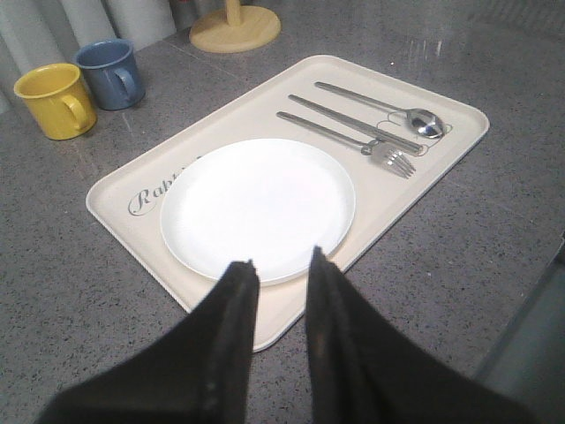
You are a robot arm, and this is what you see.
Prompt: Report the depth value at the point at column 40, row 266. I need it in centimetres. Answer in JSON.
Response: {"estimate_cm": 40.5}

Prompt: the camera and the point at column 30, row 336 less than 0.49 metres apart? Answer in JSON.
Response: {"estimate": true}

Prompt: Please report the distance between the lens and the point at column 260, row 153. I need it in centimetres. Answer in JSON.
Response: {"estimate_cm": 47.1}

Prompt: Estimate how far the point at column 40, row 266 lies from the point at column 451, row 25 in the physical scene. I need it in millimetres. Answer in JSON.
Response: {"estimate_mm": 634}

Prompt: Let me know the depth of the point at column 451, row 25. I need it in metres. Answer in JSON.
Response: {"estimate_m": 0.663}

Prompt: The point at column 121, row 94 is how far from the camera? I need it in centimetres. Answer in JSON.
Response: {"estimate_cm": 56.5}

